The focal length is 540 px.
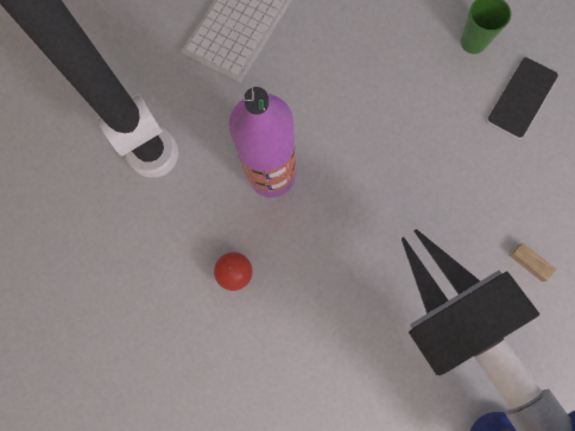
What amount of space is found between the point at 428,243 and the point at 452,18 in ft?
1.713

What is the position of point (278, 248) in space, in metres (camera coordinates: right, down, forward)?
(-0.015, 0.057, 0.923)

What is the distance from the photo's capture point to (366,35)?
1006 millimetres

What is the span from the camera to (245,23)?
1.001 metres

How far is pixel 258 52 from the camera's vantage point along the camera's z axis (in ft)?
3.269

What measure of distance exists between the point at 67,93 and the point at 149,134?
0.292 m

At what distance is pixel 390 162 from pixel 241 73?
314 millimetres

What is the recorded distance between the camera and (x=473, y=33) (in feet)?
3.041

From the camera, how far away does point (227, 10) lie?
1.008 meters

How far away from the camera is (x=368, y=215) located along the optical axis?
931 millimetres

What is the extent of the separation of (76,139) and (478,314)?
0.745m

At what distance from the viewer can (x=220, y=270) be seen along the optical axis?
86.2 cm

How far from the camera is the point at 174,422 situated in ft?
2.842

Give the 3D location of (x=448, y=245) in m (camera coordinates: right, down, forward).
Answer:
(0.270, 0.050, 0.916)
